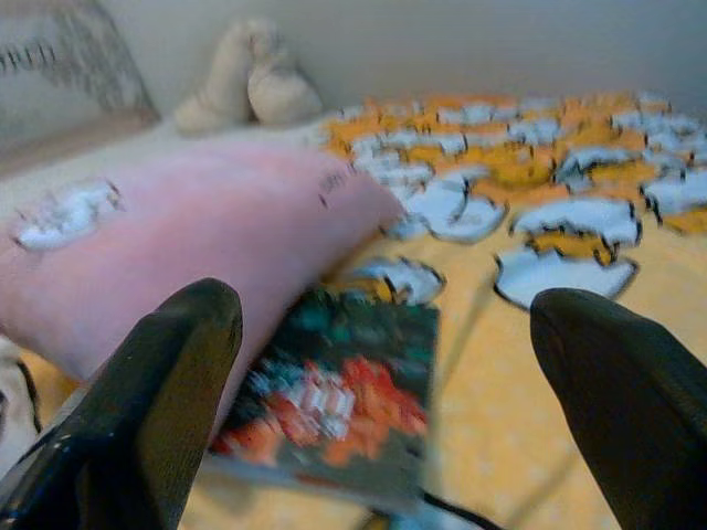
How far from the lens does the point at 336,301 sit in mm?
417

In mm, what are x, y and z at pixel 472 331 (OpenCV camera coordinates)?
(100, 58, 373)

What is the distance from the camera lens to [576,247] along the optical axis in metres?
0.468

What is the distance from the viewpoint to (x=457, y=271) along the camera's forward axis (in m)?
0.452

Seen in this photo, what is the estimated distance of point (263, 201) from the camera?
0.367 metres

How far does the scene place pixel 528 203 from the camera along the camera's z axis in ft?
1.886

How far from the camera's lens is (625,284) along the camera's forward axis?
1.324 feet

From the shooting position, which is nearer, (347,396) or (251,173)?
(347,396)

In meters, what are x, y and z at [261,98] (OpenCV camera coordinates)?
(-0.255, -0.457, 1.253)

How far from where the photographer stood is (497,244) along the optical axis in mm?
490

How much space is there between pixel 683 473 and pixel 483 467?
237 mm

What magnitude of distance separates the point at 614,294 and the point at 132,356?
41.8cm

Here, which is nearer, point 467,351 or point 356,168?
point 467,351

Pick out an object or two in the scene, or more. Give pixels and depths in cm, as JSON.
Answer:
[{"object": "book", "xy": [344, 403], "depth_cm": 30.8}]

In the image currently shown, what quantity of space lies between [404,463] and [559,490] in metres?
0.090

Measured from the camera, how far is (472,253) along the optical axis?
479mm

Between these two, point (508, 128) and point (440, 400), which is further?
point (508, 128)

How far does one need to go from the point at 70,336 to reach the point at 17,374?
0.579ft
